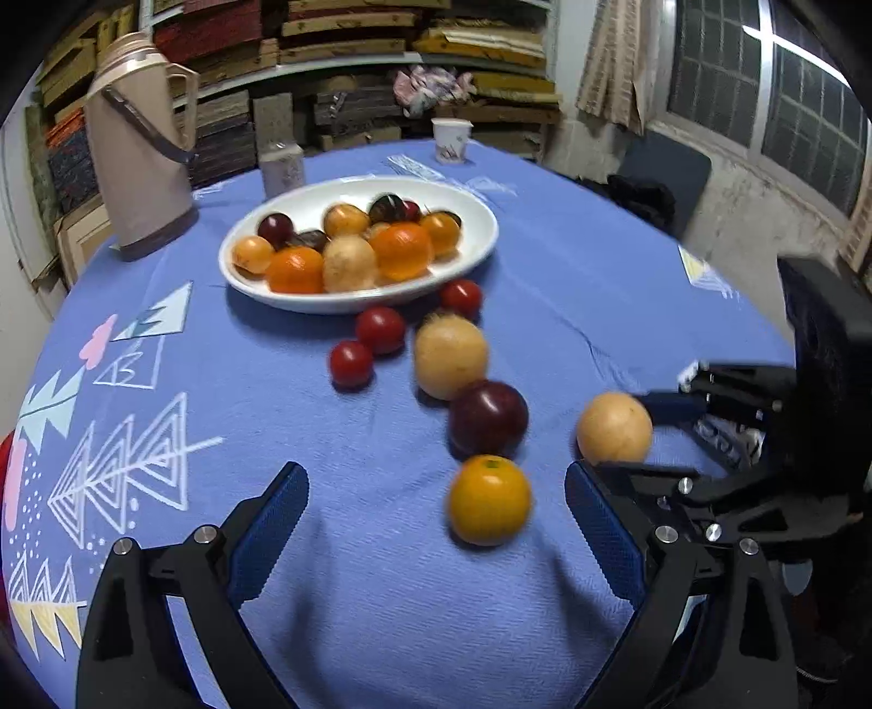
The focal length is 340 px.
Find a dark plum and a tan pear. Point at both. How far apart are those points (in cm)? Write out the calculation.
Dark plum: pixel (488, 419), depth ≈ 14.6 cm
Tan pear: pixel (450, 356), depth ≈ 16.5 cm
Offset in the image plane ≈ 3.3 cm
Depth offset = 16.5 - 14.6 = 1.9 cm
Straight-line distance = sqrt(offset in the image plane^2 + depth offset^2) = sqrt(3.3^2 + 1.9^2) = 3.8 cm
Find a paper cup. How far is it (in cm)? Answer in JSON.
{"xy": [453, 139], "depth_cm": 49.5}
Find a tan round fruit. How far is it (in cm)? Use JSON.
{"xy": [615, 427], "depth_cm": 14.6}
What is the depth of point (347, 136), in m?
1.142
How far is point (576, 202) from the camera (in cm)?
42.6
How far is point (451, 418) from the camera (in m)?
0.155
